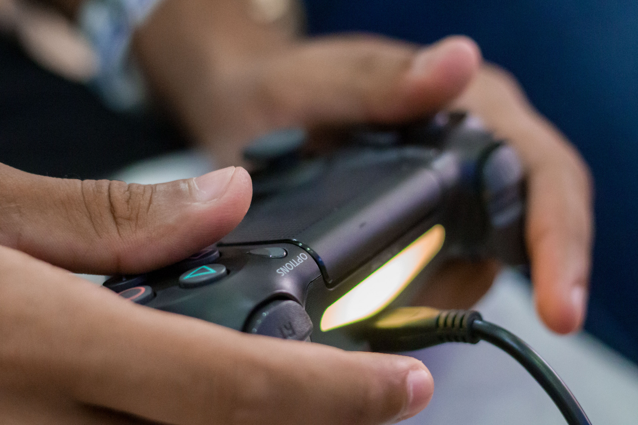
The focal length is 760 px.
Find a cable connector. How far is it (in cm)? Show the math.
Location: (422, 329)
Opposite edges: (366, 335), (480, 318)
Size in pixels = sqrt((480 - 366)^2 + (335 - 318)^2) = 115 px
Physical size: about 2.9 cm
Distance = focal length * physical size / size in pixels = 760 * 2.9 / 115 = 19.2 cm
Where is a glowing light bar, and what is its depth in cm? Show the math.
Location: (384, 282)
Opposite edges: (321, 330), (444, 233)
Size in pixels = sqrt((444 - 321)^2 + (330 - 233)^2) = 157 px
Physical size: about 4.1 cm
Distance = focal length * physical size / size in pixels = 760 * 4.1 / 157 = 19.8 cm
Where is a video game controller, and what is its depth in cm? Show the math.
Location: (350, 230)
Opposite edges: (133, 300), (518, 164)
Size in pixels = sqrt((518 - 133)^2 + (300 - 164)^2) = 408 px
Physical size: about 11.2 cm
Distance = focal length * physical size / size in pixels = 760 * 11.2 / 408 = 20.9 cm
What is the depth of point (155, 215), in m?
0.172
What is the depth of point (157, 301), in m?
0.166
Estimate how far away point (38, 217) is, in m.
0.170
